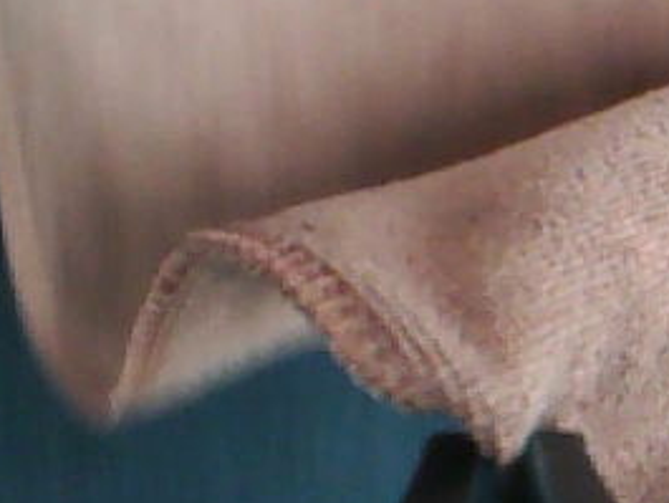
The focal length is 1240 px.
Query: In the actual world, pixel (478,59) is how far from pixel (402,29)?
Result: ~1.8 centimeters
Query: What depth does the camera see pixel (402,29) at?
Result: Estimated at 23.5 centimeters.
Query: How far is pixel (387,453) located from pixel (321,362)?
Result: It comes to 2.2 centimeters.
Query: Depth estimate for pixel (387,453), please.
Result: About 23.6 centimeters from the camera.
